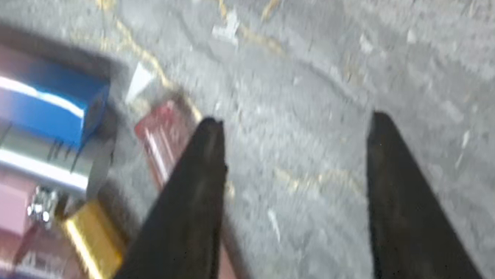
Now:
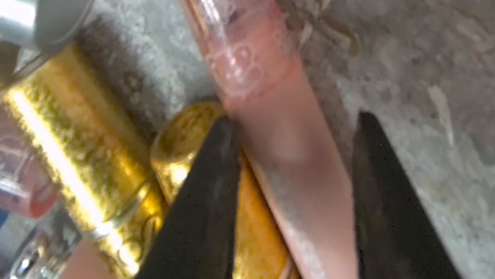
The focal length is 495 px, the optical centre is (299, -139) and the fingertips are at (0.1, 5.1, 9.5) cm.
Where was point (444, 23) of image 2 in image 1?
[271, 178]
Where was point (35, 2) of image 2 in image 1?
[88, 176]
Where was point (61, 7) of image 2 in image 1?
[97, 178]
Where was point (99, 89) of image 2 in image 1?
[108, 220]
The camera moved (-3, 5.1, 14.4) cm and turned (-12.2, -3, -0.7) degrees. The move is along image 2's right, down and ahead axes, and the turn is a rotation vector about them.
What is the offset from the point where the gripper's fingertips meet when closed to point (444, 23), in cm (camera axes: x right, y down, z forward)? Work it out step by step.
Match in image 1: (271, 178)
Lens distortion: small
With the camera's turn undone = (271, 178) rotated by (12.2, 3, 0.7) degrees = (296, 45)
Shift in x = 296 - 444 = -148 px
Pixels from centre = 296 - 299 = -3 px
Depth = (focal length * move right - pixels from centre * move ahead) / shift = (495 * (-3) - (-3) * 14.4) / (-148) = (-1485 - (-43.2)) / (-148) = -1441.8 / (-148) = 9.7 cm
Right of the camera ~ 2.9 cm
Down from the camera ~ 3.0 cm
Offset = (right, down, depth) - fingertips = (2.9, 3.0, 9.7) - (0.1, 5.1, 9.5) = (2.8, -2.1, 0.2) cm
If I closed now, would that point be between the fingertips? maybe
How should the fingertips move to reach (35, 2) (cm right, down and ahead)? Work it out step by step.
Match in image 1: (88, 176)
Lens distortion: small
With the camera's turn undone = (88, 176) rotated by (12.2, 3, 0.7) degrees = (134, 37)
Shift in x = 134 - 35 = 99 px
Pixels from centre = 134 - 299 = -165 px
Depth = (focal length * move right - pixels from centre * move ahead) / shift = (495 * (-3) - (-165) * 14.4) / 99 = (-1485 - (-2376)) / 99 = 891 / 99 = 9.0 cm
Right of the camera ~ -4.8 cm
Down from the camera ~ 2.4 cm
Offset = (right, down, depth) - fingertips = (-4.8, 2.4, 9.0) - (0.1, 5.1, 9.5) = (-4.9, -2.7, -0.5) cm
If I closed now, would that point be between the fingertips? no
